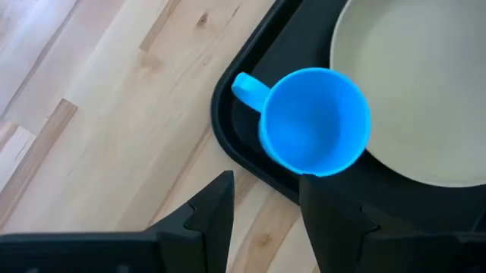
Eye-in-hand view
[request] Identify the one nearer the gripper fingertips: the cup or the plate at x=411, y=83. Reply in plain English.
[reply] Of the cup and the plate, the fingers are closer to the cup.
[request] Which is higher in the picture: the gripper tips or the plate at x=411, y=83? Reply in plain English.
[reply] The plate at x=411, y=83 is higher in the picture.
